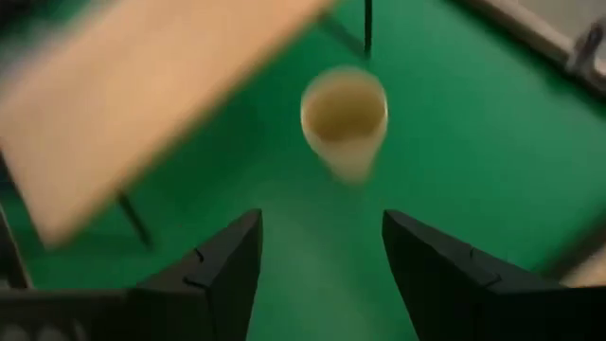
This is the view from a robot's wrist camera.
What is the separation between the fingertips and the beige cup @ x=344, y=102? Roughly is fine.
Roughly 0.24 meters.

